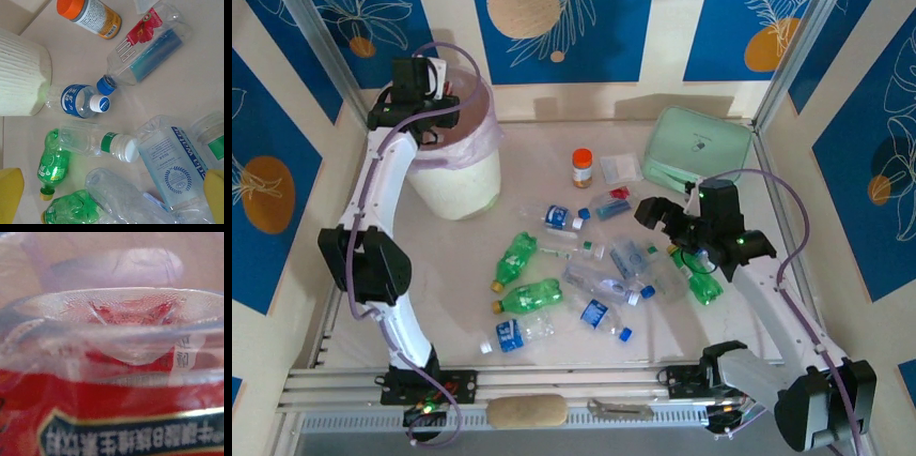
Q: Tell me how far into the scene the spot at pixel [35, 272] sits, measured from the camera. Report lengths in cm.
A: 16.4
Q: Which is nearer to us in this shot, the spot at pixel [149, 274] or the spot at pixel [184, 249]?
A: spot at pixel [184, 249]
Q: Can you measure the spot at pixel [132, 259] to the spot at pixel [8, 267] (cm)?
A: 6.9
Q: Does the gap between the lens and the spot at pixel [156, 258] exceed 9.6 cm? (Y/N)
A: Y
